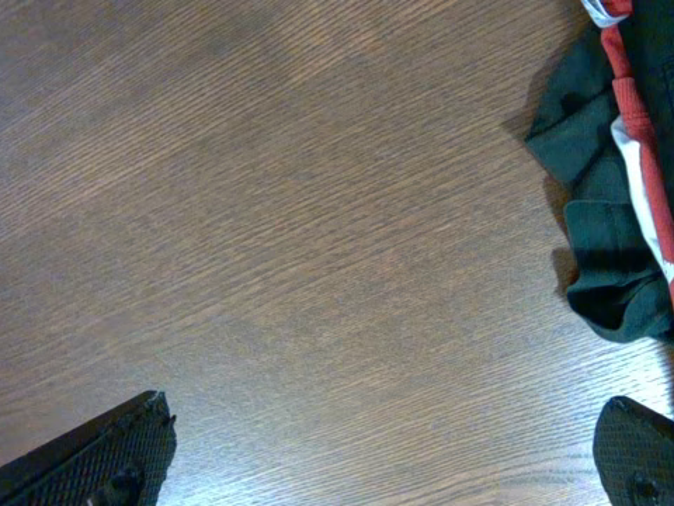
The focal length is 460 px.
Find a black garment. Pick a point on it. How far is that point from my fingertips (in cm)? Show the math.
Where the fingertips would meet: pixel (382, 419), depth ≈ 9.5 cm
Black garment: pixel (617, 294), depth ≈ 24.0 cm
Ahead = object depth − fingertip depth = 24.0 − 9.5 = 14.5 cm
Right of the fingertips ≈ 12.4 cm
Down from the fingertips ≈ -1.2 cm
Distance = √(ahead² + right² + down²) = √(14.5² + 12.4² + (-1.2)²) = 19.1 cm
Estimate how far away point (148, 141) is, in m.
0.27
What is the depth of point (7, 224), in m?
0.29
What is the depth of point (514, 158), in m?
0.25
